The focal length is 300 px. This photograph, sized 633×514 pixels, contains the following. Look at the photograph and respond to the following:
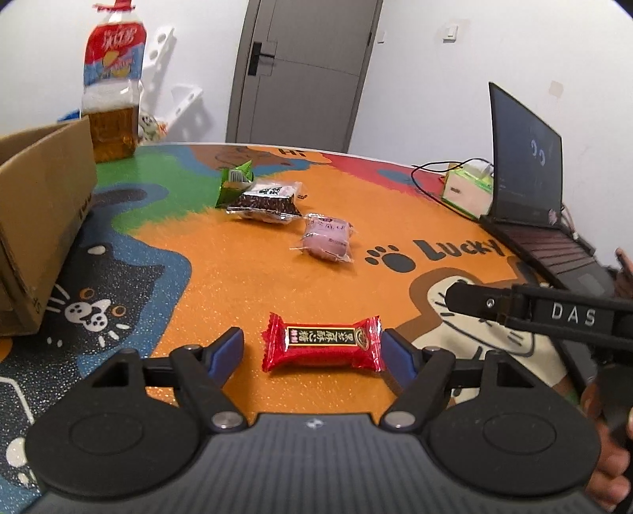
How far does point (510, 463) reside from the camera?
1.50 inches

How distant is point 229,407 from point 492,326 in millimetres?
232

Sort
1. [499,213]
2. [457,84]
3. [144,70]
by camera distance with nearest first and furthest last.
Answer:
[499,213], [457,84], [144,70]

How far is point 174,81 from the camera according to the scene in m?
1.400

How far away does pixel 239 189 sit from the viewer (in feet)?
0.953

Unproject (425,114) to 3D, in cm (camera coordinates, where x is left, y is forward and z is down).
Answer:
(-53.4, 121.5, -71.8)

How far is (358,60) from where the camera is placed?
1634mm

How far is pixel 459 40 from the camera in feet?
2.946

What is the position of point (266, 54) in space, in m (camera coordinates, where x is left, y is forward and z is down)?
(0.300, 1.474, -1.300)

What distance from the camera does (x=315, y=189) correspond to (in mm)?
394

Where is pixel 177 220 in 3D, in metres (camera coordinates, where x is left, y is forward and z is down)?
(0.132, 0.260, -0.042)

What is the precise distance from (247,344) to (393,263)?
0.532 ft

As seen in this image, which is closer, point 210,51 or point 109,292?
point 109,292

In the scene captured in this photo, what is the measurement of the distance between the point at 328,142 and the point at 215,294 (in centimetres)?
197.7

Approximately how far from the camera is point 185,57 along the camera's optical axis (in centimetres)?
133.4

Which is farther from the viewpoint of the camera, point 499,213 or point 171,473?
point 499,213

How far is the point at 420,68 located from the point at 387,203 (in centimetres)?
128.1

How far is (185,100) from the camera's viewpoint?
142.0cm

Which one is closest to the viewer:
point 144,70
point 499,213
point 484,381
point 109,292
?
point 484,381

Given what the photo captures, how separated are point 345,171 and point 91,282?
1.416 ft

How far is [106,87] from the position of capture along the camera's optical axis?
303mm

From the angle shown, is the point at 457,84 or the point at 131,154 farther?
the point at 457,84

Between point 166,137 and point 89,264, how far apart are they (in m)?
1.803
